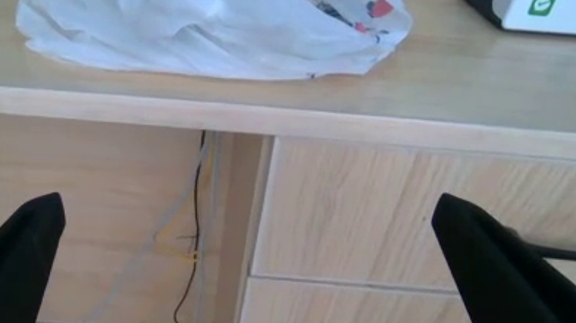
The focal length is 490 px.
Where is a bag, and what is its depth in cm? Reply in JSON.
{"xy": [187, 21], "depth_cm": 25.4}
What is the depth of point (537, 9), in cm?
40.6
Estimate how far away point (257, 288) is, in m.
0.407
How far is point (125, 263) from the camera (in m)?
1.120
